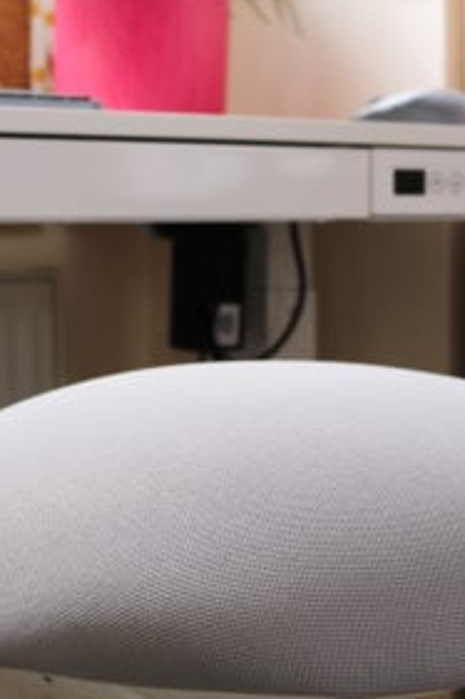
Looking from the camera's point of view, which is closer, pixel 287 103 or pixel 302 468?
pixel 302 468

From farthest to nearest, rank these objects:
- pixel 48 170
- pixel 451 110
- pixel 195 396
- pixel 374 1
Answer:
pixel 374 1, pixel 451 110, pixel 48 170, pixel 195 396

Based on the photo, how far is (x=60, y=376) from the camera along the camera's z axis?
1.66m

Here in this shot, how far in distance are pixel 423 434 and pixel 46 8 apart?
1173 mm

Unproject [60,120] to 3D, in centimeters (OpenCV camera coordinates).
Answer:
(-11, -14, 95)

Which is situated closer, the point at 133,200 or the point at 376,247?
the point at 133,200

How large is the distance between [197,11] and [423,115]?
30 cm

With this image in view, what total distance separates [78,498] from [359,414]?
12 cm

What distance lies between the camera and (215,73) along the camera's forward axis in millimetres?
1442

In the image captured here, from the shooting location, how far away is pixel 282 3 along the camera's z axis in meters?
1.68

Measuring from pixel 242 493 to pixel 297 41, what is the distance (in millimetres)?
1202

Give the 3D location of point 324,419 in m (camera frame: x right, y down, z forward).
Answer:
(0.04, 0.03, 0.61)

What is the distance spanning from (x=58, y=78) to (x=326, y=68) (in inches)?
12.6

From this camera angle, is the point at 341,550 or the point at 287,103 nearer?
the point at 341,550

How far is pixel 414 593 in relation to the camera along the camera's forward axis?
55cm

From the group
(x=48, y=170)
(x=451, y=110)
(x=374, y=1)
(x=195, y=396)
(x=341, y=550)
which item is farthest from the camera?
(x=374, y=1)

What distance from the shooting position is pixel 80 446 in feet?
2.01

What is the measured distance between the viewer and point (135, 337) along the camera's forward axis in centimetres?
183

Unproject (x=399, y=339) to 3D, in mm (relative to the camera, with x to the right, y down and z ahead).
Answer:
(176, -11, 1592)

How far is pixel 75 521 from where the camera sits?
57cm

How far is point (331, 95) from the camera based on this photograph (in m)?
1.64

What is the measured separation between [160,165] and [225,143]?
61 mm

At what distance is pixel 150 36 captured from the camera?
4.60ft
